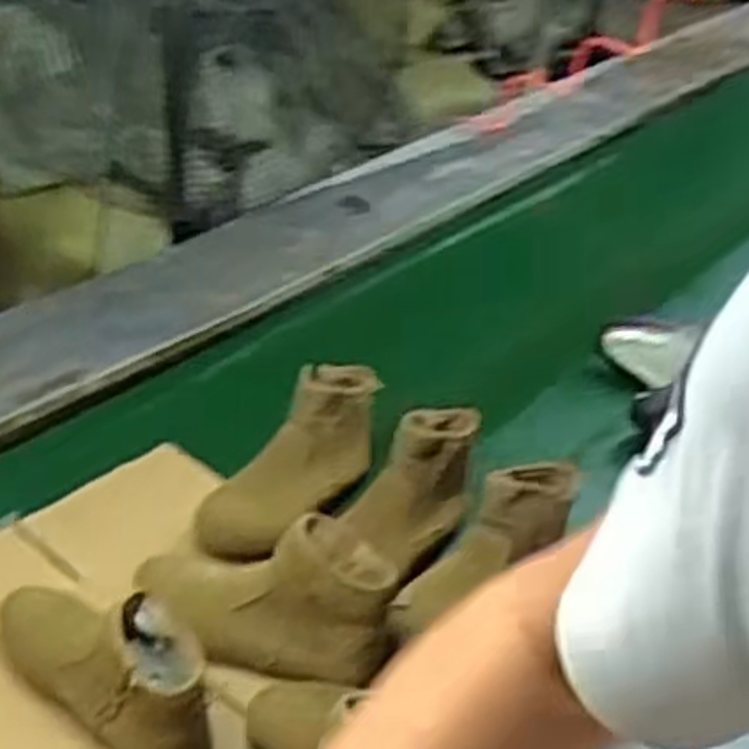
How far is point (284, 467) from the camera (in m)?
1.191
